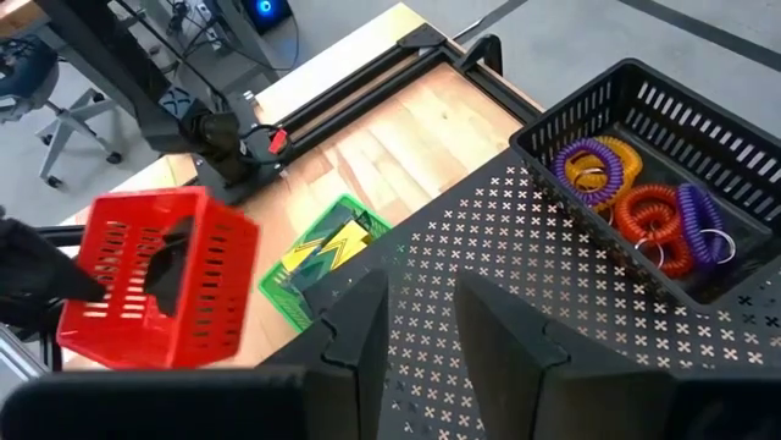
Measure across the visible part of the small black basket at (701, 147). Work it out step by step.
True size ≈ 15.7 cm
Edges: (578, 90), (774, 272)
Size in pixels = √((774 - 578)² + (272 - 90)²) = 267 px
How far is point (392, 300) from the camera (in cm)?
30.1
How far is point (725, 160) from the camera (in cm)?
25.9
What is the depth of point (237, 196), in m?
0.588
